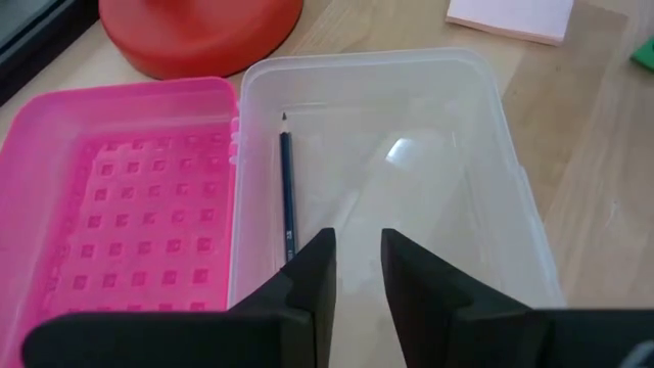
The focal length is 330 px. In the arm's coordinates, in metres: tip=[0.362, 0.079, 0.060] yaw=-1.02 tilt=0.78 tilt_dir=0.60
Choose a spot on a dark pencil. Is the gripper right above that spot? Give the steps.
Dark pencil: pixel (284, 137)
Where the gripper would land: (356, 277)
Error right in the image ≈ -0.040 m
Error up in the image ≈ 0.080 m
Image right, in the arm's axes = (cos(yaw), sin(yaw)) = (cos(-1.02), sin(-1.02)) = (0.523, -0.852)
Image up, in the arm's axes = (-sin(yaw), cos(yaw)) = (0.852, 0.523)
Move = error right × image right + error up × image up = -0.040 × (0.523, -0.852) + 0.080 × (0.852, 0.523) = (0.047, 0.076) m
Goal = tip + move = (0.362, 0.079) + (0.047, 0.076) = (0.409, 0.155) m
Distance to move = √(0.047² + 0.076²) = 0.089 m
Lined up (within 0.02 m)? 0.089 ≥ 0.02, so no
